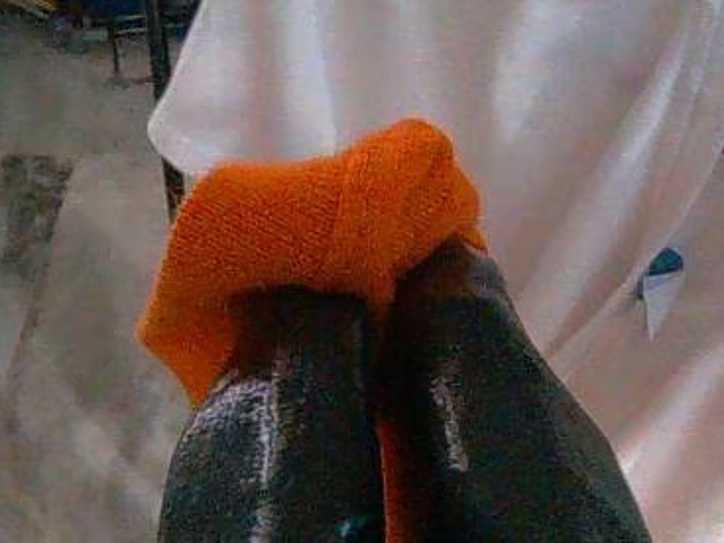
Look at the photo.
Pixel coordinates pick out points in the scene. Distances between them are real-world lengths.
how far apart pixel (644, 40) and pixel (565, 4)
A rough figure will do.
About 0.03 meters apart.
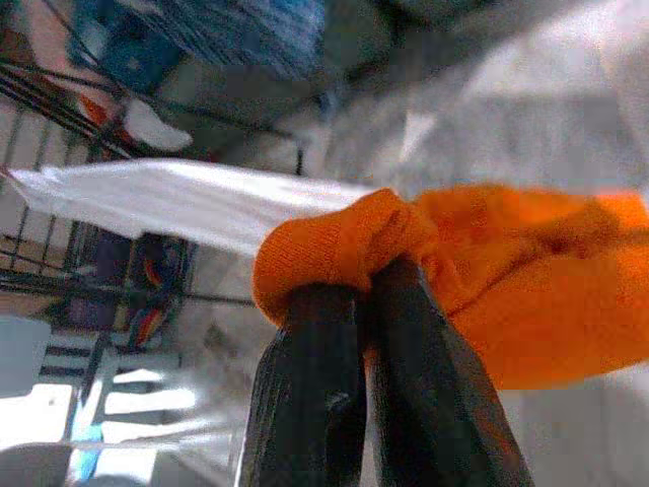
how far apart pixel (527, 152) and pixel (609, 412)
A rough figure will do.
About 0.47 meters apart.
